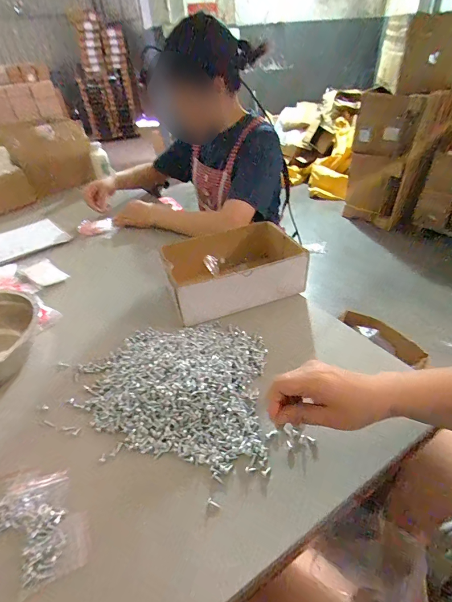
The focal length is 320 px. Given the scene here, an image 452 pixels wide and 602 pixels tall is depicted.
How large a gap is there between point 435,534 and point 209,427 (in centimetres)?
34.8

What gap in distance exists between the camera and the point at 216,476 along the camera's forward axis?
36.8cm

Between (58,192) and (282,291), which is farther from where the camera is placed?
(58,192)

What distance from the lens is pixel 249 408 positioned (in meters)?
0.432

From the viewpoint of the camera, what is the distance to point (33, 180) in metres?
1.233

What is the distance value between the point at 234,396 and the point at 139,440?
0.132 meters

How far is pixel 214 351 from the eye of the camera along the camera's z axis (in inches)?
19.05

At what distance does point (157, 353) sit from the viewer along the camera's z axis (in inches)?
19.04

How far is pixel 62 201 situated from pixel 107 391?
110.2cm

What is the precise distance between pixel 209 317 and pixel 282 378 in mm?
281

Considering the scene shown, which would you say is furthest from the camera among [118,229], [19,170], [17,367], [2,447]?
[19,170]

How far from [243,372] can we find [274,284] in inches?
8.38

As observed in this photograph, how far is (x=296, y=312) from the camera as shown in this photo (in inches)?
25.36

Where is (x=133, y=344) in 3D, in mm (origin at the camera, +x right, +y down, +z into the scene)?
(-158, 74, 552)

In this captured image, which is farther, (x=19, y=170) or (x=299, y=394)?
(x=19, y=170)

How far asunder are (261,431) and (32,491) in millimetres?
267

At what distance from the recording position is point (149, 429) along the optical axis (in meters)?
0.409

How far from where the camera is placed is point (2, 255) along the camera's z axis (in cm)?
89.0

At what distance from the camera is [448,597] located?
1.282ft

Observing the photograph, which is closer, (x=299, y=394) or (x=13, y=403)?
(x=299, y=394)

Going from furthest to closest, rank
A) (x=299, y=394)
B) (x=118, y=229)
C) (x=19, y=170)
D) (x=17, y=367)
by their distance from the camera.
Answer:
(x=19, y=170)
(x=118, y=229)
(x=17, y=367)
(x=299, y=394)

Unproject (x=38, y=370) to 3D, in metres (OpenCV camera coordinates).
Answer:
(-0.318, 0.119, 0.550)

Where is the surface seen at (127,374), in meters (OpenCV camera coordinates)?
(-0.144, 0.108, 0.473)
